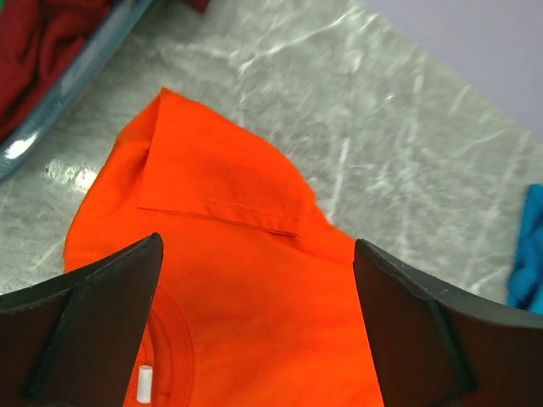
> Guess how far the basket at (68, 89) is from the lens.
203 mm
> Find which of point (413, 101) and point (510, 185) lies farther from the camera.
Point (510, 185)
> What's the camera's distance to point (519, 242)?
501 mm
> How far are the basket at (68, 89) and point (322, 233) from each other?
256 mm
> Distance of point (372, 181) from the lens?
395 mm
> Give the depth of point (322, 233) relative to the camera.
354 mm
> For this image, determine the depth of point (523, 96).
461 mm
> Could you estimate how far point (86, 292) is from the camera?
89 mm
